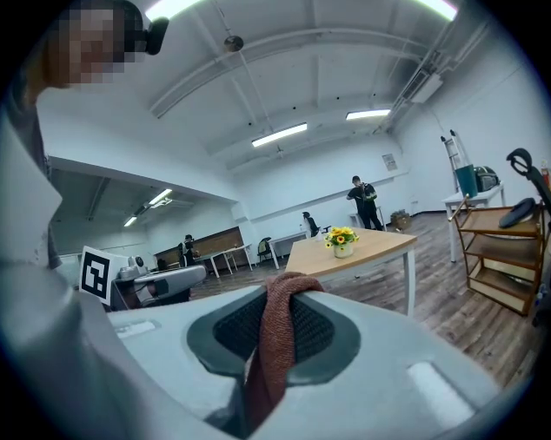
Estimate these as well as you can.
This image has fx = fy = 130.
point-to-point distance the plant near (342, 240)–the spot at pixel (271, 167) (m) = 3.72
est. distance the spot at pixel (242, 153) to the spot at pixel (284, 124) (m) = 1.42
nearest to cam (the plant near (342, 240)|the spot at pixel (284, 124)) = plant near (342, 240)
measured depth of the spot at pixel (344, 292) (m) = 1.39
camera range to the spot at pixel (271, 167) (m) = 3.89
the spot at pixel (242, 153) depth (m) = 3.41
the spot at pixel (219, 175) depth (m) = 3.19
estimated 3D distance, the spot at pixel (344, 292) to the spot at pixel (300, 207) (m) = 2.77
